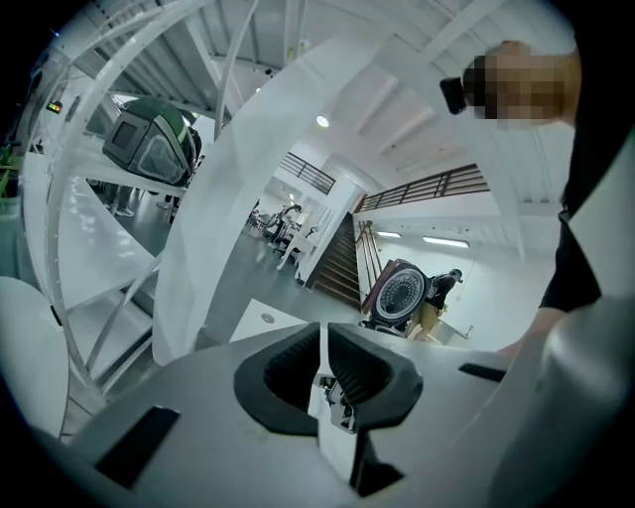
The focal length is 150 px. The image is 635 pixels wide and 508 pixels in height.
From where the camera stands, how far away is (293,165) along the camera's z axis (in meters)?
5.489

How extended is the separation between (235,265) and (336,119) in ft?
20.705

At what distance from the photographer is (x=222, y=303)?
1.298 m

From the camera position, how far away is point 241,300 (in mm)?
1519

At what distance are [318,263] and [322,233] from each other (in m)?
0.613

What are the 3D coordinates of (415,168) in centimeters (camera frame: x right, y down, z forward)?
(372.2, -333.1, 490.6)

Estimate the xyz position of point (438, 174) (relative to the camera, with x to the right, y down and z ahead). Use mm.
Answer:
(2824, -1889, 2834)

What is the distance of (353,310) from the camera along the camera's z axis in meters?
2.904

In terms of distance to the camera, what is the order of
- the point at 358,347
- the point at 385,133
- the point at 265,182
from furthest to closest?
the point at 385,133 → the point at 265,182 → the point at 358,347

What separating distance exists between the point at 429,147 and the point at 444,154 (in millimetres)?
592

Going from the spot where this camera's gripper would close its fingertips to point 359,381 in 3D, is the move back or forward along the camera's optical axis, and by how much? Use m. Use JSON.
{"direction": "back", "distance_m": 0.044}

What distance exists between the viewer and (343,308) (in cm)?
275.7

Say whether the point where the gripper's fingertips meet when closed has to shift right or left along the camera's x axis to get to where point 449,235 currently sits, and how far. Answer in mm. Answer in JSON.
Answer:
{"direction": "right", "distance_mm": 2903}

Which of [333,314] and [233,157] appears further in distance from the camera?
[333,314]

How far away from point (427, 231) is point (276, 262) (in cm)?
384.4

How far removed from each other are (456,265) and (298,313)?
3.444 m

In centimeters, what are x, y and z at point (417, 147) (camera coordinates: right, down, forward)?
(342.0, -374.3, 414.7)

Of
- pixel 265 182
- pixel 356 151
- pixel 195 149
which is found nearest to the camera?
pixel 195 149

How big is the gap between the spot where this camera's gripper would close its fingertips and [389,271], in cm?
47.2

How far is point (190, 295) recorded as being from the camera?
0.509 meters

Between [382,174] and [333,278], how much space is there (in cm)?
527.5

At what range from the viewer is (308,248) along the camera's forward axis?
2.802 m

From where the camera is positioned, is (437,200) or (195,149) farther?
(437,200)

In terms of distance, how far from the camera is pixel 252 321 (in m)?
0.482

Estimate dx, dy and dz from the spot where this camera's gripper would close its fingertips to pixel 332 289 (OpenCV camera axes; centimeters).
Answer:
(23.4, 73.0, 295.9)

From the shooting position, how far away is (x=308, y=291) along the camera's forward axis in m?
2.688

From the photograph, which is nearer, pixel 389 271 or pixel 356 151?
pixel 389 271
